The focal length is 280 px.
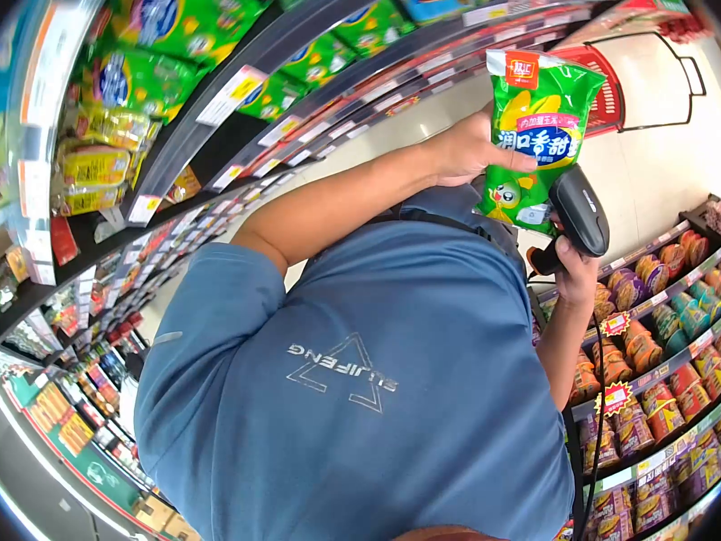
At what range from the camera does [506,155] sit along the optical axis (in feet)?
0.76

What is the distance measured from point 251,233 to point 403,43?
41.4 centimetres

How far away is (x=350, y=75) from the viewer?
417 mm

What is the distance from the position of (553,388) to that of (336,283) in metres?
0.35

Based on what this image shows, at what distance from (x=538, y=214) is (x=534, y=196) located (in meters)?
0.03

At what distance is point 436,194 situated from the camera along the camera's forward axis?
1.163 feet

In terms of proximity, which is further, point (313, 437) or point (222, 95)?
point (222, 95)

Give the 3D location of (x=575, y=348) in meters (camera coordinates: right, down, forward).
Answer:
(0.300, 0.112, 0.289)

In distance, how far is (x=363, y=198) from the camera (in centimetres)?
29.4

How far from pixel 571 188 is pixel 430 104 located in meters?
1.00

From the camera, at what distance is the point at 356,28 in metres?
0.30

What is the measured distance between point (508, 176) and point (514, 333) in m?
0.17

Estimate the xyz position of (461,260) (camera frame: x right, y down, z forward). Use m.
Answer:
(0.102, -0.010, 0.268)

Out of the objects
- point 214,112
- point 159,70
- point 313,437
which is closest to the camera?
point 313,437

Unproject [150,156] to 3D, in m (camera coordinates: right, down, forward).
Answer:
(-0.332, -0.177, 0.316)

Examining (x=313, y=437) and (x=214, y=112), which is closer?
(x=313, y=437)

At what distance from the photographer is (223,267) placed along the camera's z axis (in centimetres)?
20.0

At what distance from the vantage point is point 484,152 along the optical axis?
0.23 metres

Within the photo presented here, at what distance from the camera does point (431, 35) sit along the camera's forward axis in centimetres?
35.9

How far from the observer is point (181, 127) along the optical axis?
0.26 metres

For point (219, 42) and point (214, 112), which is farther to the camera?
point (214, 112)

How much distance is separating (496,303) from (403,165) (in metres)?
0.17

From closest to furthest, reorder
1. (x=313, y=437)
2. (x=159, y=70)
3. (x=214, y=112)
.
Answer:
1. (x=313, y=437)
2. (x=159, y=70)
3. (x=214, y=112)
